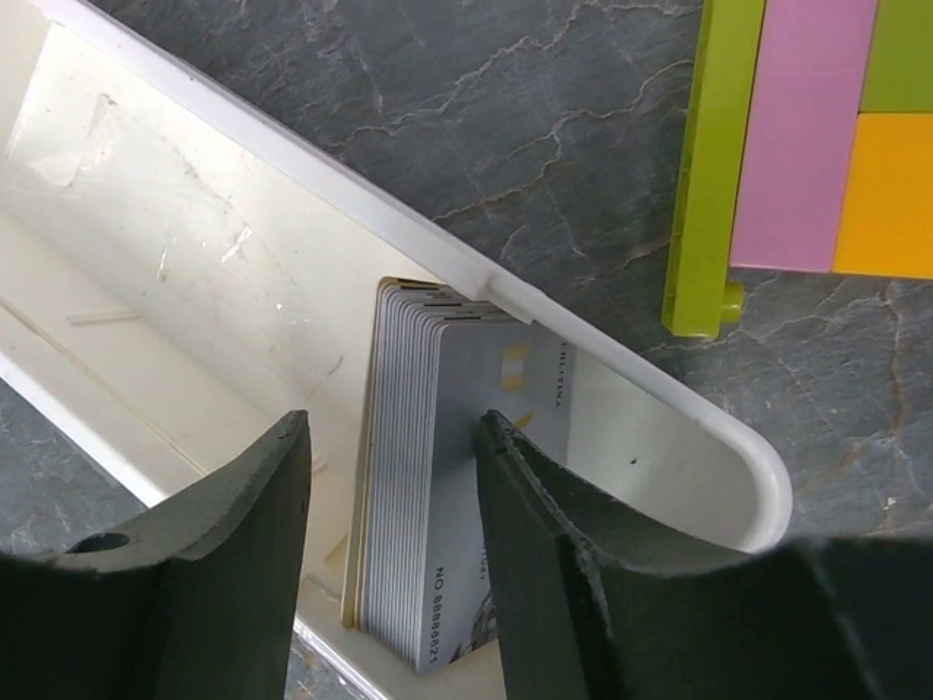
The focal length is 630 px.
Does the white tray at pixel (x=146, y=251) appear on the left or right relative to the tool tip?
left
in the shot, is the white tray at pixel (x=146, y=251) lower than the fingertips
No.
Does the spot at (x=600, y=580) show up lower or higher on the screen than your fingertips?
In the camera image, the spot at (x=600, y=580) appears lower than the fingertips.
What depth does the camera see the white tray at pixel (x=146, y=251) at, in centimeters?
Close to 22.1cm.
